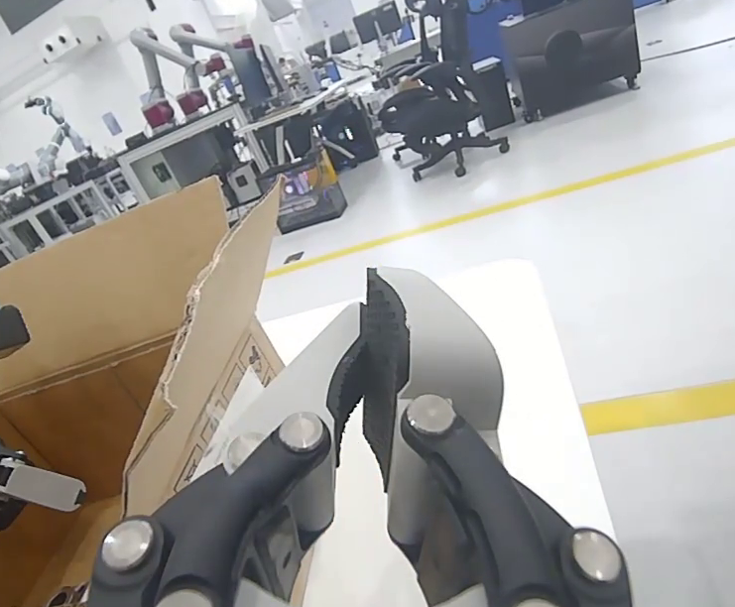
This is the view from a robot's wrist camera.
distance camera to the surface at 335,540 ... 0.335 m
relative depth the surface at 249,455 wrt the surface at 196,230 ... -0.289 m
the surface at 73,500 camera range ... 0.349 m
